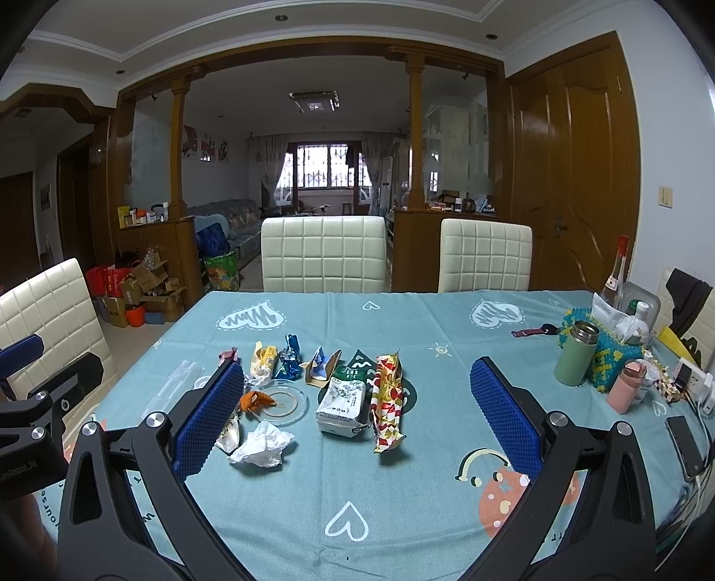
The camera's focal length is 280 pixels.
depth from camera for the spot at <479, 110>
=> 207.0 cm
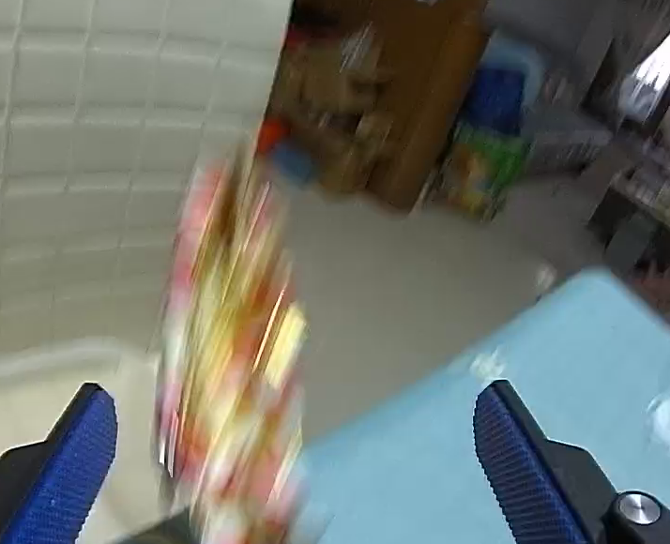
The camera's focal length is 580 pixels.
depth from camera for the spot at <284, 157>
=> 231.7 cm
